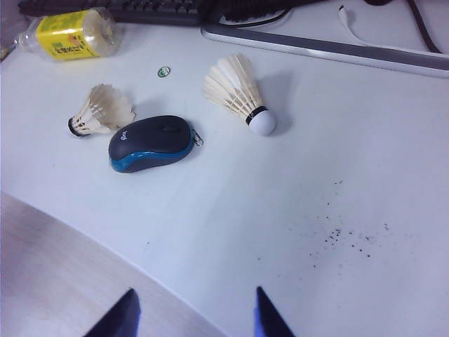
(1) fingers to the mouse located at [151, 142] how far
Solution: 25.8 centimetres.
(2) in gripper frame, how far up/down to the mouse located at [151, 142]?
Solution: Down by 7.1 centimetres.
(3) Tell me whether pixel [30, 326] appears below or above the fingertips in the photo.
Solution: Below.
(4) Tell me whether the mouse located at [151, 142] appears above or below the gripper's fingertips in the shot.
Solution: Above.
